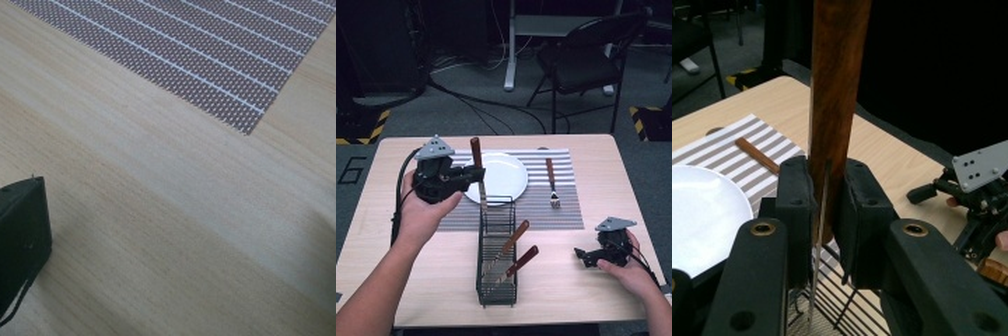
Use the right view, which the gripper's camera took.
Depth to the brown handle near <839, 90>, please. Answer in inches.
3.0 in.

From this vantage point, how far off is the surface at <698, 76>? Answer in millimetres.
1646 mm.

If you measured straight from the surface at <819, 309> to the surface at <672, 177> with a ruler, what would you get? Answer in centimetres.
26.1 cm.

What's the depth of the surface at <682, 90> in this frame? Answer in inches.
60.4 in.

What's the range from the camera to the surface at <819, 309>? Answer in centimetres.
32.4 cm.

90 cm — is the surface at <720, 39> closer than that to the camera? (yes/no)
No.

